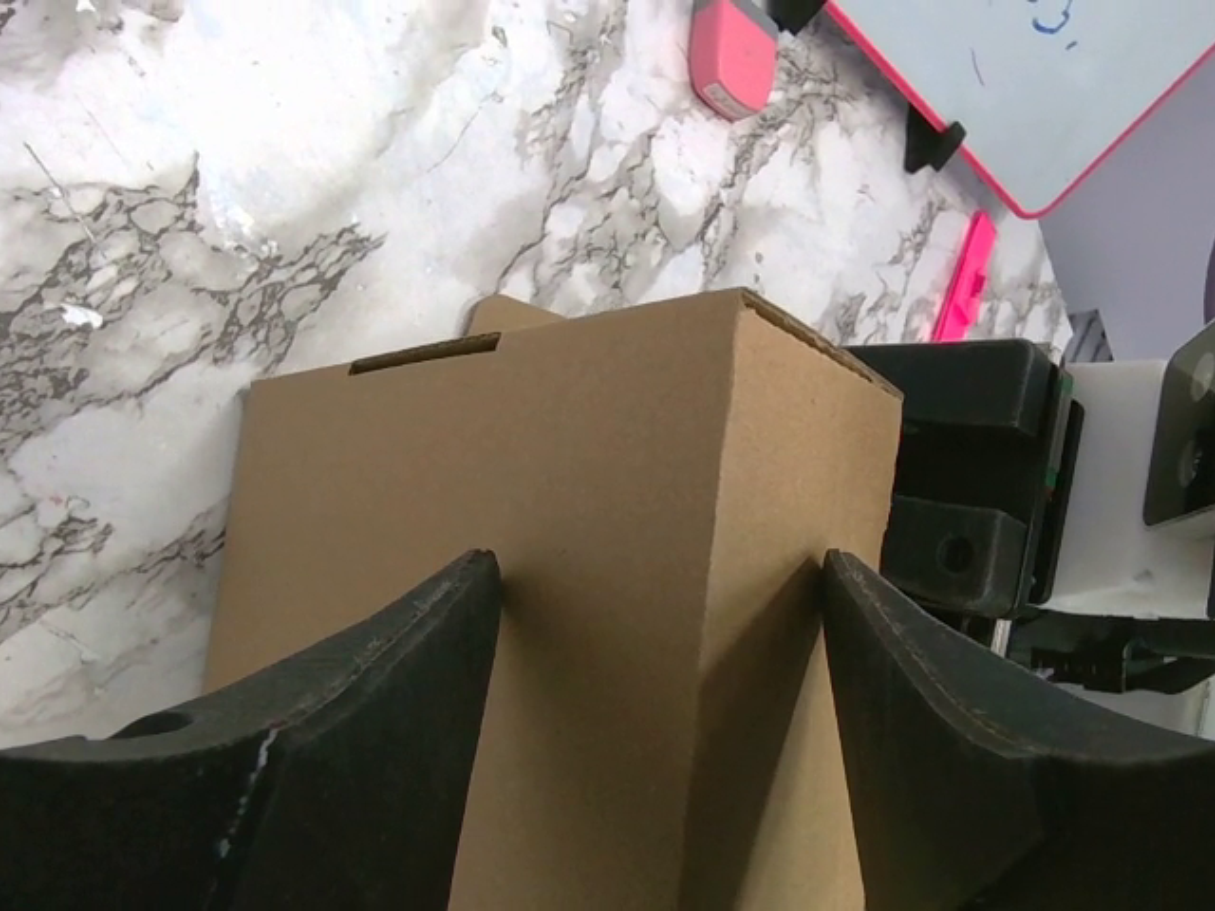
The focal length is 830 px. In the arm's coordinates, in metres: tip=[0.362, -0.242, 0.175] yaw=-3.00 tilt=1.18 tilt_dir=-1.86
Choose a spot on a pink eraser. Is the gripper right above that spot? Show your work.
Pink eraser: at (728, 61)
Spot straight below the gripper: (658, 569)
Error right in the image ≈ 0.169 m
Error up in the image ≈ 0.241 m
Image right, in the arm's axes = (cos(yaw), sin(yaw)) = (cos(-3.00), sin(-3.00)) = (-0.990, -0.141)
Image up, in the arm's axes = (-sin(yaw), cos(yaw)) = (0.141, -0.990)
Move = error right * image right + error up * image up = 0.169 * (-0.990, -0.141) + 0.241 * (0.141, -0.990) = (-0.133, -0.262) m
Target = tip + move = (0.362, -0.242) + (-0.133, -0.262) = (0.229, -0.504) m
Length of the move = sqrt((-0.133)^2 + (-0.262)^2) = 0.294 m
Lined up (within 0.02 m)? 0.294 >= 0.02, so no
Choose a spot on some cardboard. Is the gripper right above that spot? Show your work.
Cardboard: at (648, 446)
Spot straight below the gripper: (658, 569)
Error right in the image ≈ -0.014 m
Error up in the image ≈ 0.019 m
Image right, in the arm's axes = (cos(yaw), sin(yaw)) = (cos(-3.00), sin(-3.00)) = (-0.990, -0.141)
Image up, in the arm's axes = (-sin(yaw), cos(yaw)) = (0.141, -0.990)
Move = error right * image right + error up * image up = -0.014 * (-0.990, -0.141) + 0.019 * (0.141, -0.990) = (0.017, -0.017) m
Target = tip + move = (0.362, -0.242) + (0.017, -0.017) = (0.379, -0.259) m
Length of the move = sqrt(0.017^2 + (-0.017)^2) = 0.024 m
Lined up (within 0.02 m)? 0.024 >= 0.02, so no
